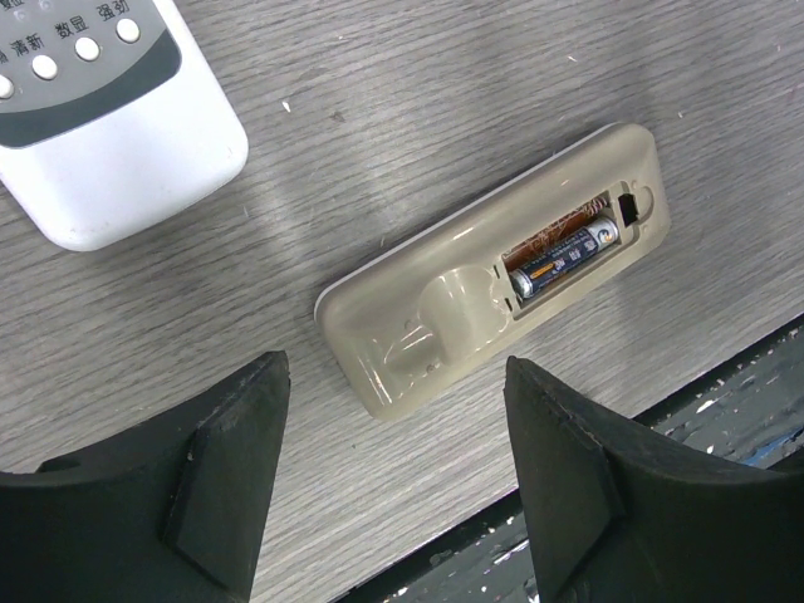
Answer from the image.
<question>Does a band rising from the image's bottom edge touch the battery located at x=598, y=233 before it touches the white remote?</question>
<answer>yes</answer>
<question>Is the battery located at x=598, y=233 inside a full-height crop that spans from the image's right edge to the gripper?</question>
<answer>yes</answer>
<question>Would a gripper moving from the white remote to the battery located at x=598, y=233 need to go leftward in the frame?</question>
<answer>no</answer>
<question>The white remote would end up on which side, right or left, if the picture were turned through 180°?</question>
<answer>right</answer>
